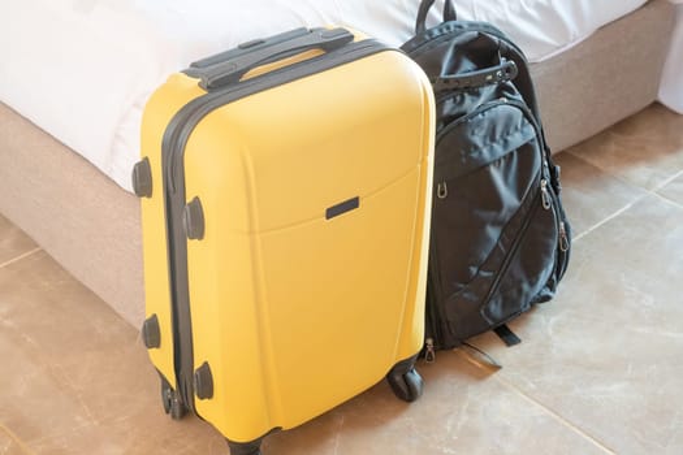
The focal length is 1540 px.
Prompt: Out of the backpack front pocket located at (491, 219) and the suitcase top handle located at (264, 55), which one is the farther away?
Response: the backpack front pocket

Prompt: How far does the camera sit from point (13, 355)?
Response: about 2.51 meters

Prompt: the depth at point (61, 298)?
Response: about 2.63 meters

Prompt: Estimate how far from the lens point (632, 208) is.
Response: about 2.83 meters

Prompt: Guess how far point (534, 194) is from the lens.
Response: about 2.49 meters

